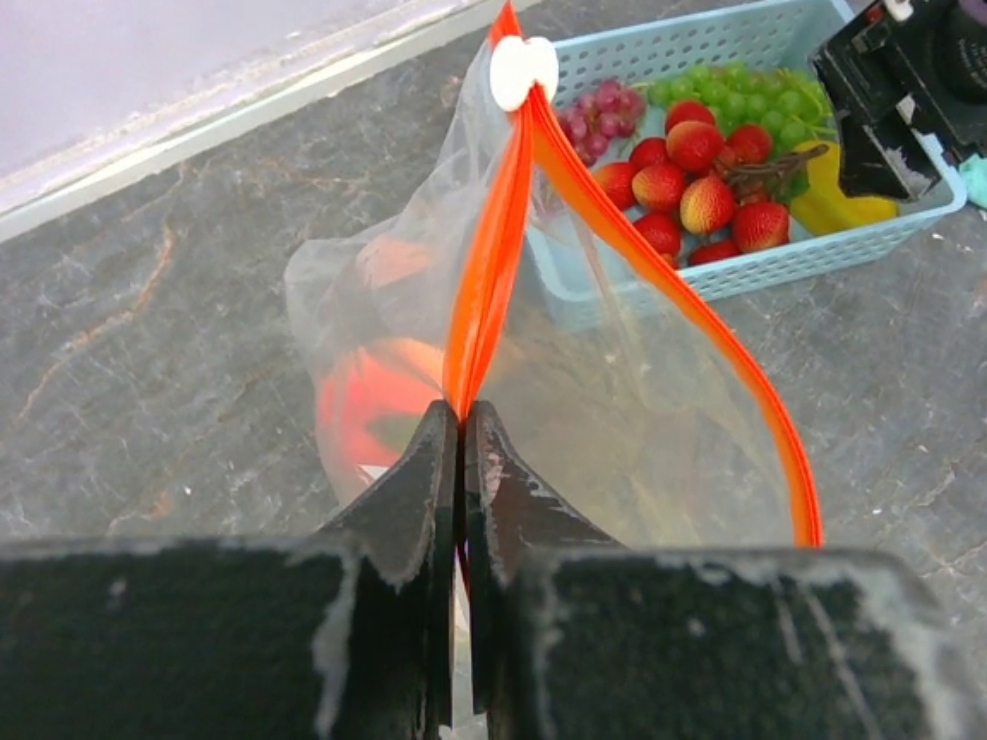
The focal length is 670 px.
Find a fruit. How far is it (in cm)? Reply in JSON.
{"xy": [708, 204], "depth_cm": 45.8}
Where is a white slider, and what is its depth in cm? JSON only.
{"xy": [521, 64], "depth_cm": 14.6}
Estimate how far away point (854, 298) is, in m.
0.506
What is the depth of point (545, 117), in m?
0.147
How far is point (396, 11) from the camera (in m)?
0.613
